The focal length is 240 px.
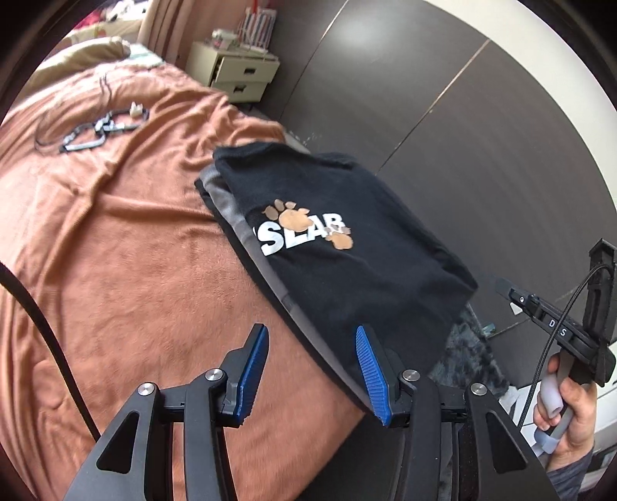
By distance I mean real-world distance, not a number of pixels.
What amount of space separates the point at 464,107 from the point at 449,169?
0.312 meters

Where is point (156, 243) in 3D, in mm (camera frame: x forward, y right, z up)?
(227, -172, 27)

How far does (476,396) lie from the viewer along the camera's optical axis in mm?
58

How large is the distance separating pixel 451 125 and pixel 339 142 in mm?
599

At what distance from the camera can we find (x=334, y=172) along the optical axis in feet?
1.169

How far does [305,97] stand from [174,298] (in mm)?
1348

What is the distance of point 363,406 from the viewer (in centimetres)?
23.4

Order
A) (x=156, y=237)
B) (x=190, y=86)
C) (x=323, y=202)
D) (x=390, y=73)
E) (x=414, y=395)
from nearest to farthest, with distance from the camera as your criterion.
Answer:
(x=414, y=395) → (x=156, y=237) → (x=323, y=202) → (x=190, y=86) → (x=390, y=73)

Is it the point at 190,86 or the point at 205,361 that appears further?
the point at 190,86

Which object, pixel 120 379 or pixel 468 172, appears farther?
pixel 468 172

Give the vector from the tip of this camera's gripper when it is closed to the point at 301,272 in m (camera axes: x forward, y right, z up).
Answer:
(0.097, -0.008, 0.030)

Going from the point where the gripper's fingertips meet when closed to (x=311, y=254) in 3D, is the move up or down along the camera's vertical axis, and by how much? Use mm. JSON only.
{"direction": "up", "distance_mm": 47}

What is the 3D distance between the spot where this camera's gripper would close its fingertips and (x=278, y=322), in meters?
0.127

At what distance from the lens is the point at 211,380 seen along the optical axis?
7.1 cm

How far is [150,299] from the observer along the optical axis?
19.6 centimetres

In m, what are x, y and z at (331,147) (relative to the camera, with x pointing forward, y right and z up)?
(1.199, 0.122, 0.669)

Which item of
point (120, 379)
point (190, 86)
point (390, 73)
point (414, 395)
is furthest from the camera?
point (390, 73)

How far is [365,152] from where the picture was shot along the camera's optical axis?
109.8 centimetres

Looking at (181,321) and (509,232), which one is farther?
(509,232)

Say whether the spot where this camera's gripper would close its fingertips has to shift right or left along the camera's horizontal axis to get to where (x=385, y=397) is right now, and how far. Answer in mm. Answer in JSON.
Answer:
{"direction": "right", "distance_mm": 26}

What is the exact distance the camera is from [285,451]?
179 millimetres

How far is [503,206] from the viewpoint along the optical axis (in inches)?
30.55

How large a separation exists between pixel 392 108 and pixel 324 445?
122.0 centimetres

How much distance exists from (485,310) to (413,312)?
119.2 centimetres

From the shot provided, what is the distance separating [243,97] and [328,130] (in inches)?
22.30

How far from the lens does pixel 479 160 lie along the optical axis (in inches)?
29.93

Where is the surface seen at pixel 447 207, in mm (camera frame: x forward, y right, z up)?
(969, 651, 284)
